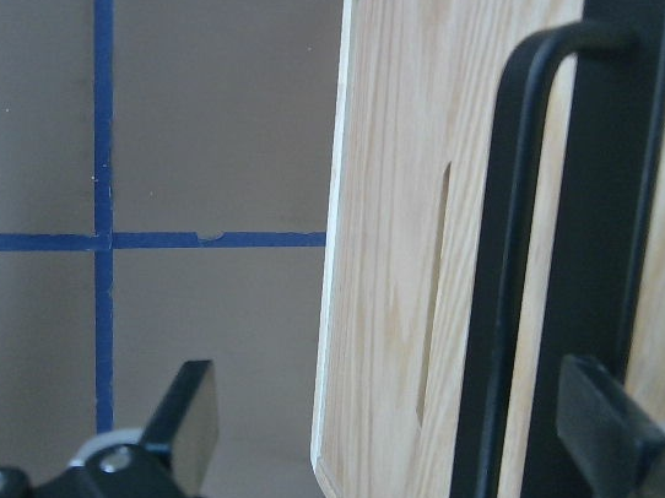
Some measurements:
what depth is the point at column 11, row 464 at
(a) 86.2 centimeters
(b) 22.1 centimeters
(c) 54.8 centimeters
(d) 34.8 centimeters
(d) 34.8 centimeters

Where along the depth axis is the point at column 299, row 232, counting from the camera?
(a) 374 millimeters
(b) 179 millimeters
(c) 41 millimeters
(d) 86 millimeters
(a) 374 millimeters

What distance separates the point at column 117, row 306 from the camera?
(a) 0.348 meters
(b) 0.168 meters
(a) 0.348 meters

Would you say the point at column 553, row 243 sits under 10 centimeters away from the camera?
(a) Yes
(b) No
(b) No

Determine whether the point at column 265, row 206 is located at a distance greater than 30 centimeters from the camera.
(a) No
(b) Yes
(b) Yes

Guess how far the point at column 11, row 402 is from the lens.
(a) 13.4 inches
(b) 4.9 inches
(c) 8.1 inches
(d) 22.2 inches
(a) 13.4 inches

